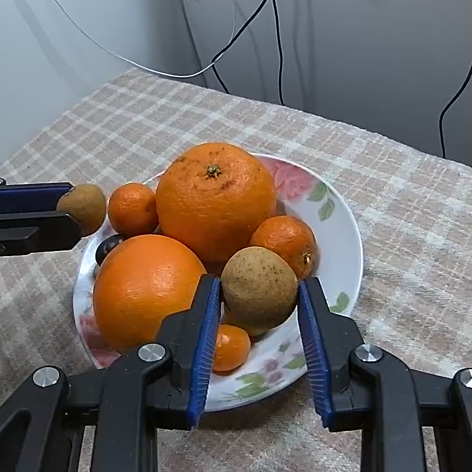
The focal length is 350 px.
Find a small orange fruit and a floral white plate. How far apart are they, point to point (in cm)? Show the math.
Small orange fruit: pixel (288, 237), depth ~ 18.3 cm
Floral white plate: pixel (273, 366), depth ~ 15.5 cm
Offset across the image ~ 6.1 cm
Depth offset = 18.3 - 15.5 = 2.8 cm
Distance = sqrt(offset across the image**2 + depth offset**2) = sqrt(6.1**2 + 2.8**2) = 6.7 cm
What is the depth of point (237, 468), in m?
0.139
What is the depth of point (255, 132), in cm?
32.9
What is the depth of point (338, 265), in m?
0.186
